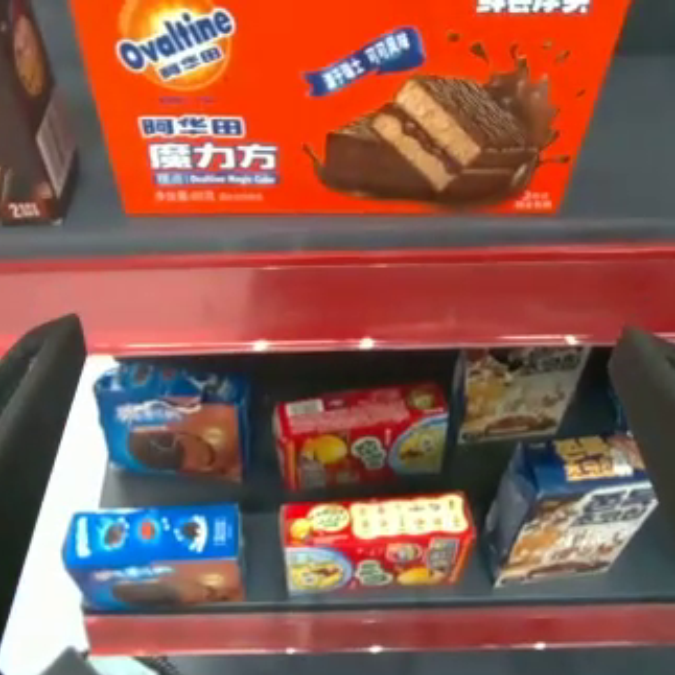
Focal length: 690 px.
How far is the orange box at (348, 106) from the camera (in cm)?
22.0
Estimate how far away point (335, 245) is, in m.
0.242
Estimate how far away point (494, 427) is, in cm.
58.3
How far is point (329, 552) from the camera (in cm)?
50.7
